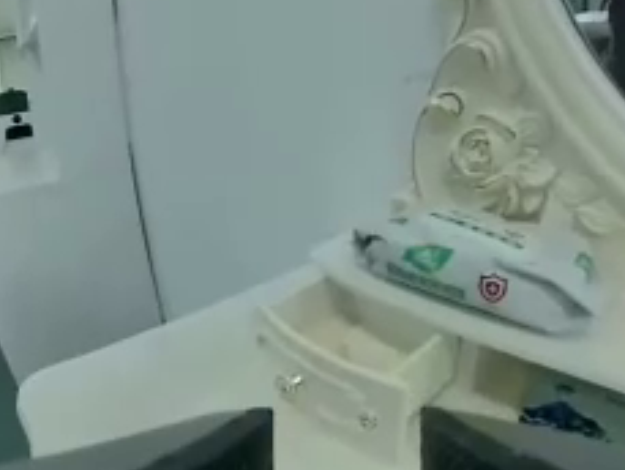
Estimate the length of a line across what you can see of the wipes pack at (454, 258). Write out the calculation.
Physical size ~ 18.4 cm
Endpoints: (358, 227), (594, 304)
Size in pixels = sqrt((594 - 358)**2 + (304 - 227)**2) = 248 px
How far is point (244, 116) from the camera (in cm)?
73.3
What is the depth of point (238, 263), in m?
0.896
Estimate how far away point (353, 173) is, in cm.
56.1
